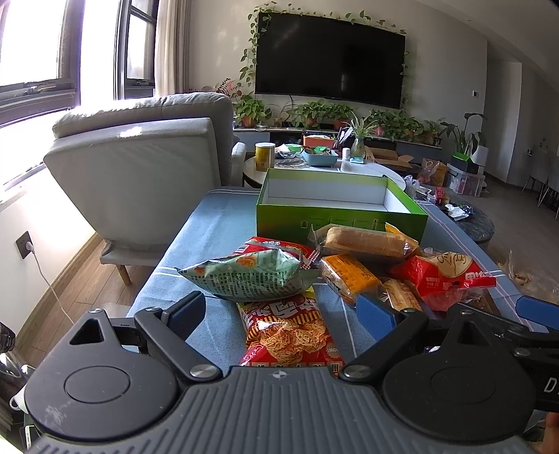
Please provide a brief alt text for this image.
Robot gripper facing snack packages in a living room

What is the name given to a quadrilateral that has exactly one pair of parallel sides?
A trapezoid (or trapezium in British usage)

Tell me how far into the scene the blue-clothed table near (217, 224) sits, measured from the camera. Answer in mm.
Looks like 458 mm.

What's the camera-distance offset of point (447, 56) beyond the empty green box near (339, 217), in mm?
Looks like 1708 mm.

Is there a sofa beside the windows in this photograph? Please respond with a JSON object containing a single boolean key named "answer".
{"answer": true}

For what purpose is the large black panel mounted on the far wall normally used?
It is normally used for watching television programmes and other video content.

